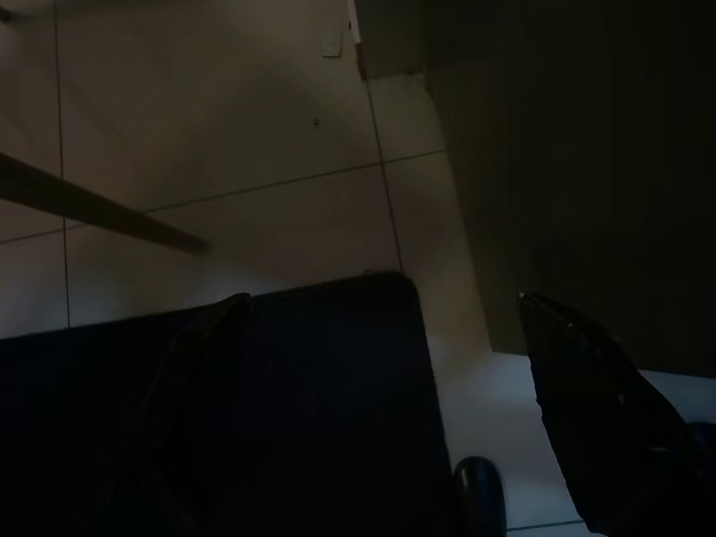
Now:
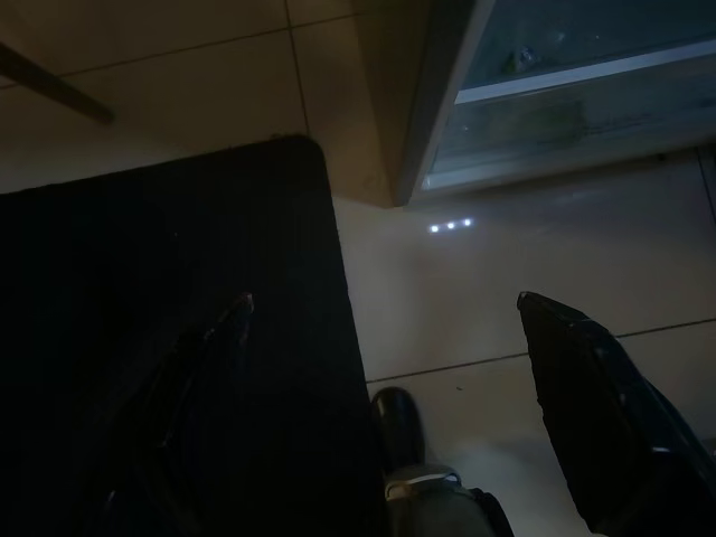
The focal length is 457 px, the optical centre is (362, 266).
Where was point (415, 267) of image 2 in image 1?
[515, 409]
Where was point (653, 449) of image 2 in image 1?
on the gripper
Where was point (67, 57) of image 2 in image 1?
[162, 187]
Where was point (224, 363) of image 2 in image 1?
on the gripper
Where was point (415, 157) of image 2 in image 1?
hidden
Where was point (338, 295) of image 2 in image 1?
[438, 437]
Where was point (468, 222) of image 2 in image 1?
hidden
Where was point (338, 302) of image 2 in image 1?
[438, 444]
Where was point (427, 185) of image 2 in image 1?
hidden
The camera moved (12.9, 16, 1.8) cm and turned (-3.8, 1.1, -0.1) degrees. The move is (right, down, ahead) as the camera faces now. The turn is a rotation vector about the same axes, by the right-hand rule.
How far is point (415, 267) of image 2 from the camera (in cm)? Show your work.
In image 1: (515, 409)
Lens distortion: small
Corrected for the turn = (515, 409) rotated by (3.8, -1.1, 0.1) degrees = (502, 376)
Parallax in y = 376 − 267 = 109 px
Pixels from centre = 376 − 266 = 110 px
Depth = (focal length × move down − pixels from centre × move ahead) ÷ parallax = (457 × 16 − 110 × 1.8) ÷ 109 = (7312 − 198) ÷ 109 = 7114 ÷ 109 = 65.3 cm
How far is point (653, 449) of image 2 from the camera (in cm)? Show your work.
In image 1: it moves with the camera, so can't triangulate
Estimated depth ≈ 6.5 cm
